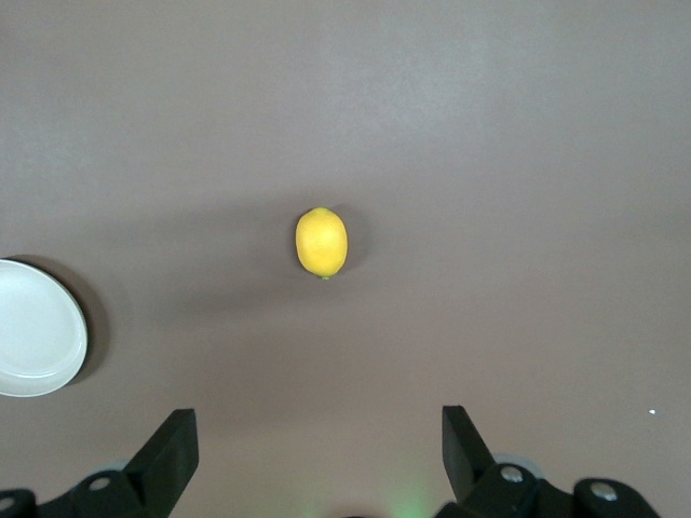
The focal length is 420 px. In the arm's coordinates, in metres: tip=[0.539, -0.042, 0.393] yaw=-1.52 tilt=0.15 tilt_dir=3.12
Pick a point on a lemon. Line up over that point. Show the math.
Lemon: pixel (320, 232)
Spot straight below the gripper: (339, 233)
Error right in the image ≈ -0.023 m
Error up in the image ≈ 0.003 m
Image right, in the arm's axes = (cos(yaw), sin(yaw)) = (cos(-1.52), sin(-1.52)) = (0.051, -0.999)
Image up, in the arm's axes = (-sin(yaw), cos(yaw)) = (0.999, 0.051)
Move = error right * image right + error up * image up = -0.023 * (0.051, -0.999) + 0.003 * (0.999, 0.051) = (0.002, 0.023) m
Target = tip + move = (0.539, -0.042) + (0.002, 0.023) = (0.541, -0.019) m
Distance to move = sqrt(0.002^2 + 0.023^2) = 0.023 m
Already lined up (within 0.02 m)? 0.023 >= 0.02, so no
